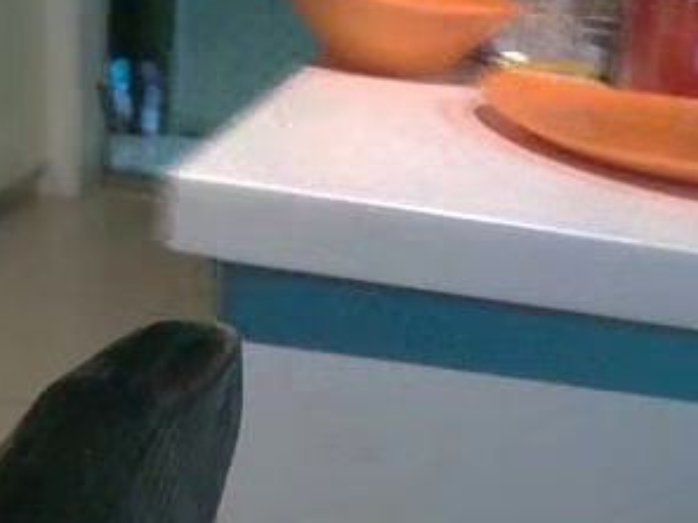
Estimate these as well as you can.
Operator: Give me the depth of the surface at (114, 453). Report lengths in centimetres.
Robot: 7.3
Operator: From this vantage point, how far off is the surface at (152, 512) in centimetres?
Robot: 7.6
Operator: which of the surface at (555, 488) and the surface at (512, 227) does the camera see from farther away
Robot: surface at (555, 488)
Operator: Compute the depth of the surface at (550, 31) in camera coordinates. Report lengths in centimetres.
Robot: 77.3
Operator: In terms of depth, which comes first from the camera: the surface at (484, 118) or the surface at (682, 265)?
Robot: surface at (682, 265)
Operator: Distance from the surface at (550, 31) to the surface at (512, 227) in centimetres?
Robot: 44.4
